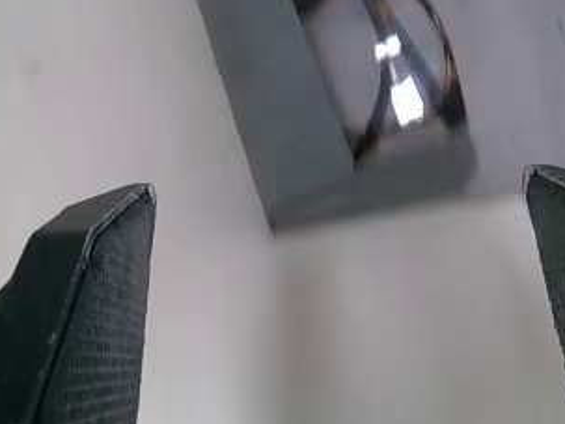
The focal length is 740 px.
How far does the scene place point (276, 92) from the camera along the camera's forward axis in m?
0.18

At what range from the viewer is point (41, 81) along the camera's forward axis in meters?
0.20

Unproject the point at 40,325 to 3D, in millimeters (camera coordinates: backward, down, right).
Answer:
(-66, 10, -21)

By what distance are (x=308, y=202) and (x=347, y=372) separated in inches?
1.64

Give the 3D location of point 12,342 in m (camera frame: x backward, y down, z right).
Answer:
(-0.064, 0.011, -0.024)

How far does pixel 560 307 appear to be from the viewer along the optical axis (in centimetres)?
9.5

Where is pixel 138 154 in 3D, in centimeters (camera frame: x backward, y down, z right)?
(-19.6, -1.6, -3.8)

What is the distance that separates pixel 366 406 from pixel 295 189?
2.10 inches

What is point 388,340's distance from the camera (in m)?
0.18

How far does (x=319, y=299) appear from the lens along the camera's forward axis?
0.19m

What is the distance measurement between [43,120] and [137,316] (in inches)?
4.76

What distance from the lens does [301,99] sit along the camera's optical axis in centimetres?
17.9

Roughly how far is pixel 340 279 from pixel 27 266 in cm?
12.6

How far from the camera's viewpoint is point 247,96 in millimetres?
195

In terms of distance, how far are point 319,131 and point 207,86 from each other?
0.05m

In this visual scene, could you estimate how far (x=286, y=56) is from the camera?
7.21 inches

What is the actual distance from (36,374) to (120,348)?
0.02 m

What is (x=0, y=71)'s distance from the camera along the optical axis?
197 millimetres
